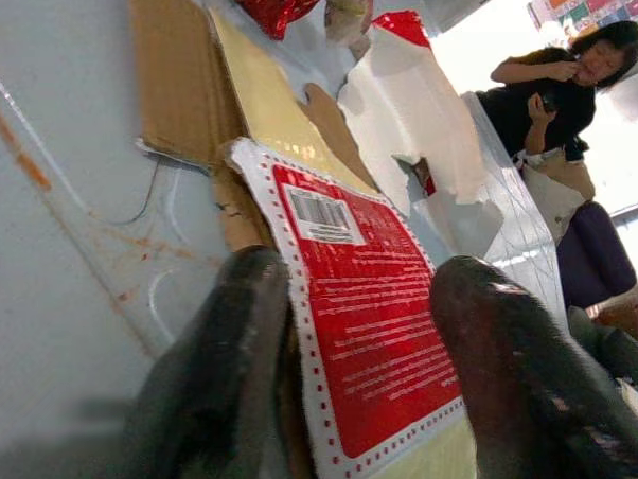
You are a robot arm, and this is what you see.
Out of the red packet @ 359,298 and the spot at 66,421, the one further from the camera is the red packet @ 359,298.
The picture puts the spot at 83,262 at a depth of 3.4 inches.
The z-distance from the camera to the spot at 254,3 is 7.0 inches.
